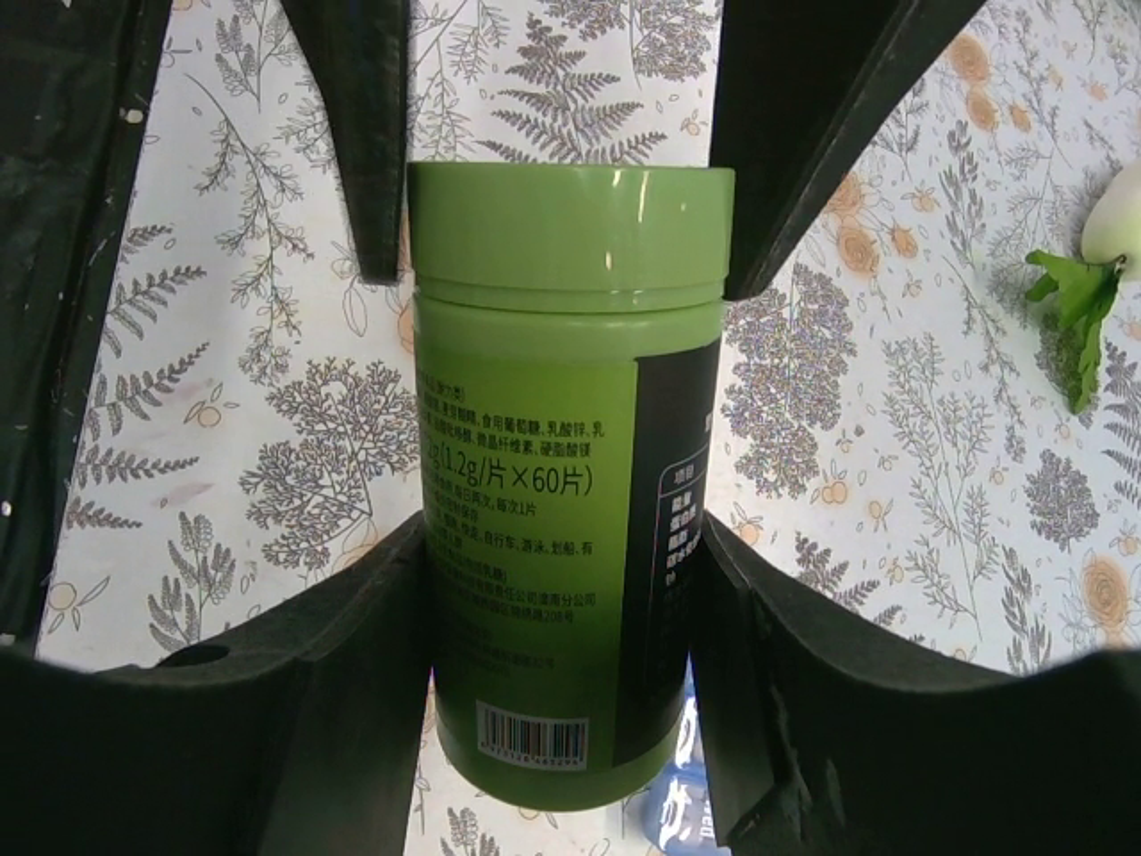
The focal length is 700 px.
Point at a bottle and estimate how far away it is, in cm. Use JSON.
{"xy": [555, 502], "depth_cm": 10.0}
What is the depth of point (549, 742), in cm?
11.6
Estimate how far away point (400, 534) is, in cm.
12.6
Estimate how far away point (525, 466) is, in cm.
9.9
